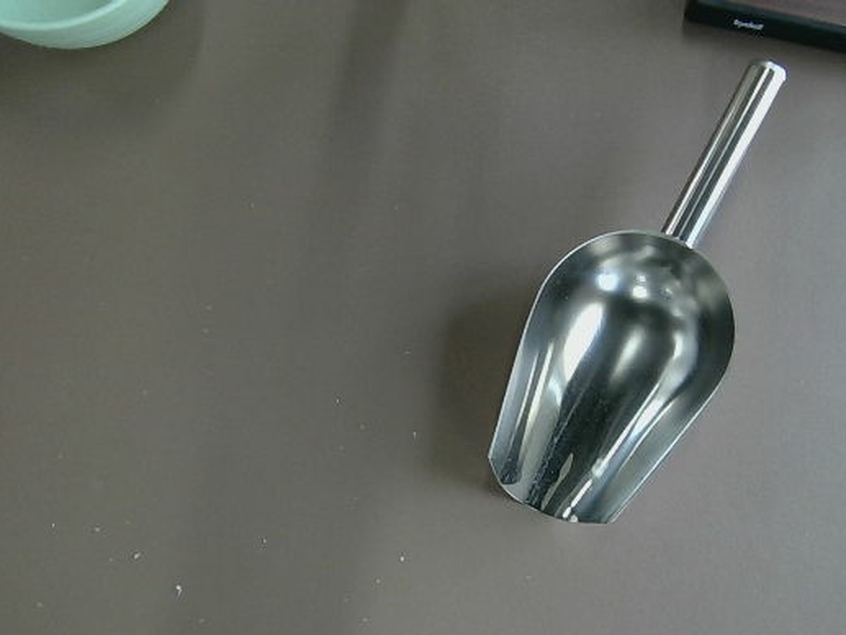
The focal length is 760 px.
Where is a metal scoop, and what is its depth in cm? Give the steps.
Location: (627, 342)
Edge pixels: (565, 257), (731, 312)
Size in pixels = sqrt((731 - 565)^2 + (312 - 257)^2) = 175 px
Actual size: about 8.2 cm
Distance = focal length * actual size / size in pixels = 760 * 8.2 / 175 = 35.6 cm
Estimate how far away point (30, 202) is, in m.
0.40
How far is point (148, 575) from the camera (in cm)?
38.2
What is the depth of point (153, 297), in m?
0.39
